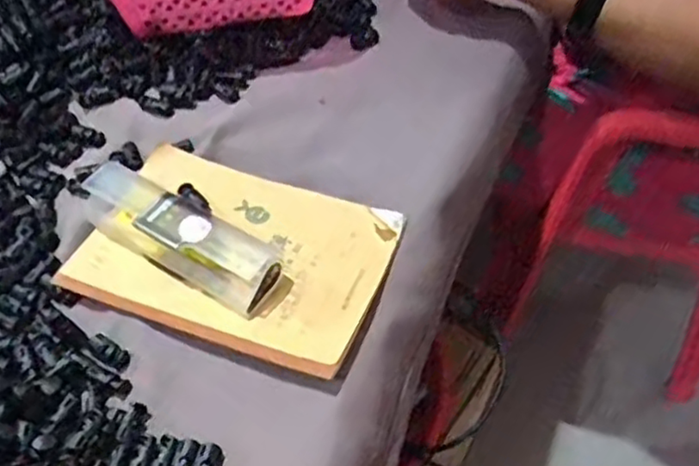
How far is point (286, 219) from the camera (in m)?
0.47
